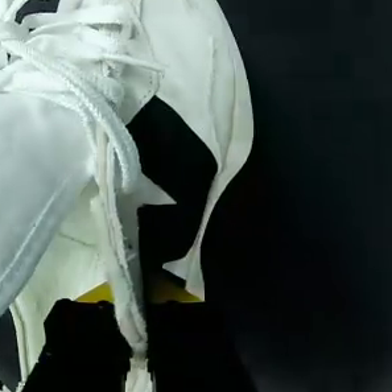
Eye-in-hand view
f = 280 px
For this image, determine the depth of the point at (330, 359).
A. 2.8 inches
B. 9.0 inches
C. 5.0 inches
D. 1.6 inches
B
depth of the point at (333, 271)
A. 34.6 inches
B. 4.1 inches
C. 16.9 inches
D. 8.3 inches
D
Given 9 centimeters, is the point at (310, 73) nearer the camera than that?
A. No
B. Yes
A
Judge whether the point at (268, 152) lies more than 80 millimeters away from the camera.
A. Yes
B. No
A
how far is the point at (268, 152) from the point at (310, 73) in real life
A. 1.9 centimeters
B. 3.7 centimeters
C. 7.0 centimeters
C
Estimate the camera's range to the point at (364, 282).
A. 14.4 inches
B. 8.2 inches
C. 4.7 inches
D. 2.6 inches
B
